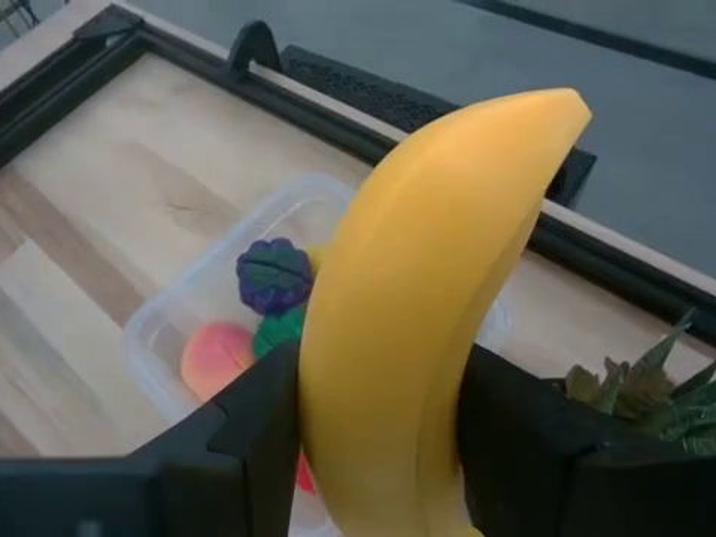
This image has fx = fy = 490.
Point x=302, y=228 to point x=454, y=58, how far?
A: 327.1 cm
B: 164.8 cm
B
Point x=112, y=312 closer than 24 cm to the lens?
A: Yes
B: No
B
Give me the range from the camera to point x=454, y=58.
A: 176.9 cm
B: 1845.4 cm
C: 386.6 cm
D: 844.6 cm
A
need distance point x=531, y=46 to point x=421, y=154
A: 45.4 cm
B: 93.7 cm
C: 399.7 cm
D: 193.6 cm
D
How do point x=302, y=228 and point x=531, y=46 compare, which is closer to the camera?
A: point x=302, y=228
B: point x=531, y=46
A
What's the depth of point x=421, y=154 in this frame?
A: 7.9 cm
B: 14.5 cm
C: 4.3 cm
A
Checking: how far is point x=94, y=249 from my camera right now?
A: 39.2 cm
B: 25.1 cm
A
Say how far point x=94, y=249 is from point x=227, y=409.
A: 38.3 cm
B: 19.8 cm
A
